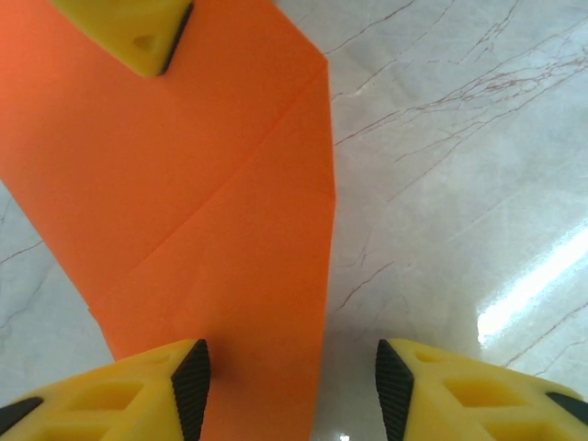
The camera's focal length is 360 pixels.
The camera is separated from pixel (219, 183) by 100 millimeters.
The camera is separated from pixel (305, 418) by 99 millimeters.
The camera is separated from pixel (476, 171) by 88 millimeters.
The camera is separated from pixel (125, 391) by 70 millimeters.
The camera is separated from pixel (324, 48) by 94 millimeters.
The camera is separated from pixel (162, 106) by 101 millimeters.
